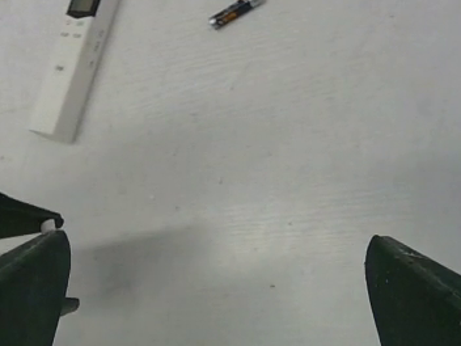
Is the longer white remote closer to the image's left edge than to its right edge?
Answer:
yes
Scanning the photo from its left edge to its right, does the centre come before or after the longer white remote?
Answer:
after
